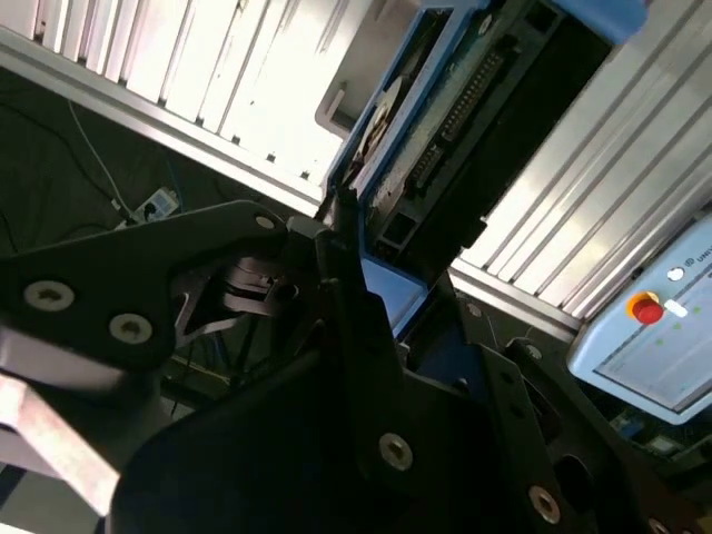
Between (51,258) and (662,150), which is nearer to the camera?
(51,258)

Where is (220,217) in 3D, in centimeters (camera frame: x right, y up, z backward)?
(-3.0, 1.1, -10.1)

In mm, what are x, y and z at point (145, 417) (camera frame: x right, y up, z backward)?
(-31, -23, -65)

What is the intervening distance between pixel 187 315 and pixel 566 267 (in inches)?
20.59

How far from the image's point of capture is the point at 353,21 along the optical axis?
1.323ft

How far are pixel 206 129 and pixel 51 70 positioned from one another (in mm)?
152

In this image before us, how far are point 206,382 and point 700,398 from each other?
1.49 metres

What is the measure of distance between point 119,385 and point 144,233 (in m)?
0.03

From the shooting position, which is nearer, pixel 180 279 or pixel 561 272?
pixel 180 279

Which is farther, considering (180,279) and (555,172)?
(555,172)

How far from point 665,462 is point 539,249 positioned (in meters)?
1.92

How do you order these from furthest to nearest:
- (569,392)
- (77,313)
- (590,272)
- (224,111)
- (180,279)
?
(590,272)
(224,111)
(569,392)
(180,279)
(77,313)

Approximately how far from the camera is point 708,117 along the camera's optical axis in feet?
1.44

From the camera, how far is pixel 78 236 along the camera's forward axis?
1.43m

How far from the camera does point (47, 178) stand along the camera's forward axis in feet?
4.40

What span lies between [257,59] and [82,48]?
0.17 m

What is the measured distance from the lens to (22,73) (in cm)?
42.4

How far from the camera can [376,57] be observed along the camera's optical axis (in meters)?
0.41

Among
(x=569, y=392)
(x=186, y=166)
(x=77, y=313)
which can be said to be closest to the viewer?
(x=77, y=313)

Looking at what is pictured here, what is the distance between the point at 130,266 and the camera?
0.248ft

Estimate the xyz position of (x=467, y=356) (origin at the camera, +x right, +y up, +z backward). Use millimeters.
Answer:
(27, -21, -103)

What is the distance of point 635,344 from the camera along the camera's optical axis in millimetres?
544

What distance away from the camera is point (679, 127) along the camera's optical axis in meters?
0.45
